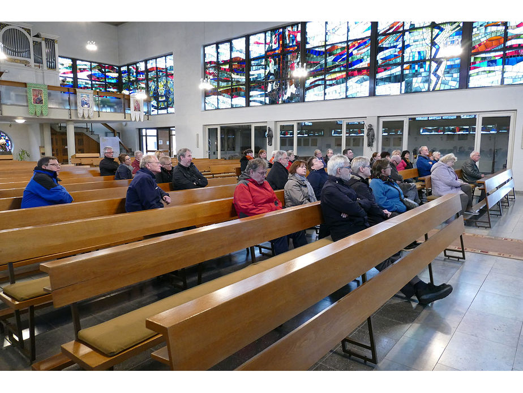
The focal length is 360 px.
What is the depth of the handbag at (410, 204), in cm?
405.1
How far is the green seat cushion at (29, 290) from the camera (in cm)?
213.3
